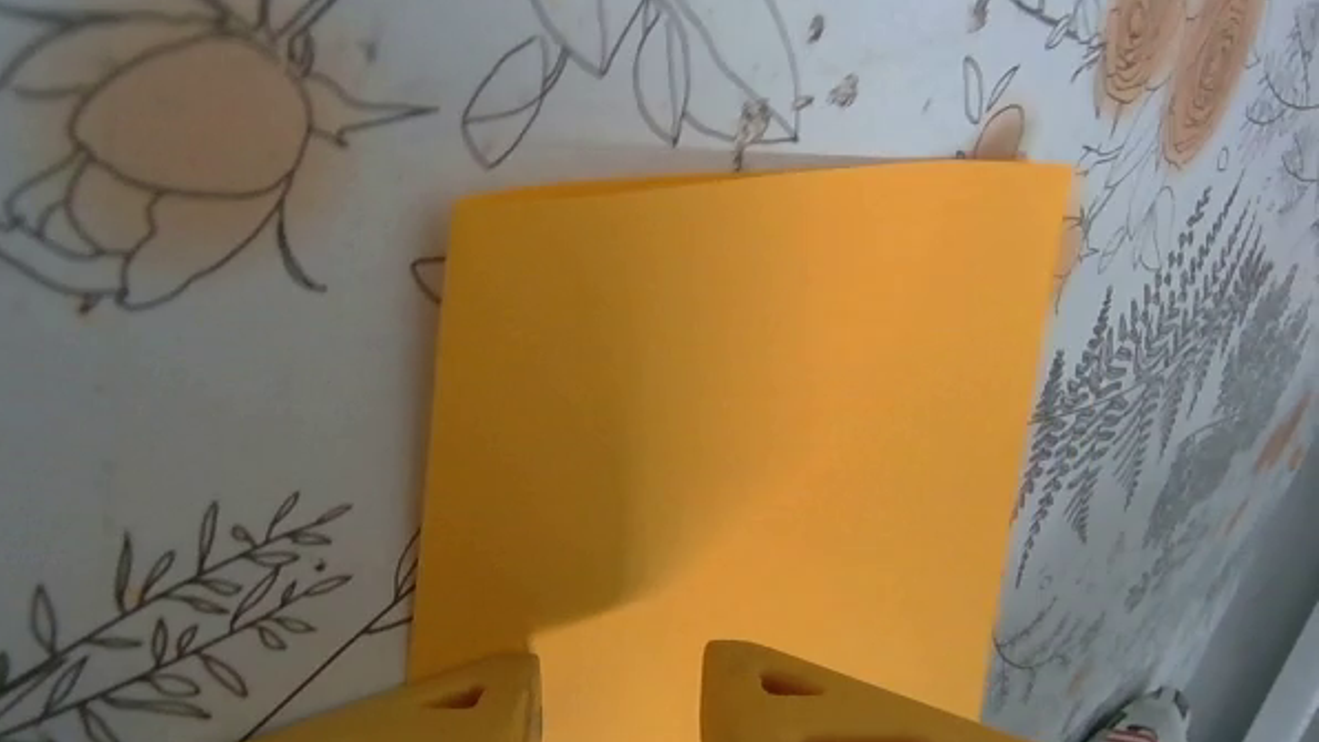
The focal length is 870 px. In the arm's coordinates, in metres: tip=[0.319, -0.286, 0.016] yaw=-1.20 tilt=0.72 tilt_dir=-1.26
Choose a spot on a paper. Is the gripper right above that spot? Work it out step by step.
Paper: pixel (744, 430)
Going straight down, the gripper lands at: (587, 659)
Error right in the image ≈ 0.024 m
Error up in the image ≈ 0.020 m
Image right, in the arm's axes = (cos(yaw), sin(yaw)) = (cos(-1.20), sin(-1.20)) = (0.362, -0.932)
Image up, in the arm's axes = (-sin(yaw), cos(yaw)) = (0.932, 0.362)
Move = error right × image right + error up × image up = 0.024 × (0.362, -0.932) + 0.020 × (0.932, 0.362) = (0.027, -0.015) m
Target = tip + move = (0.319, -0.286) + (0.027, -0.015) = (0.346, -0.301) m
Length of the move = √(0.027² + (-0.015)²) = 0.031 m
Lined up (within 0.02 m)? 0.031 ≥ 0.02, so no
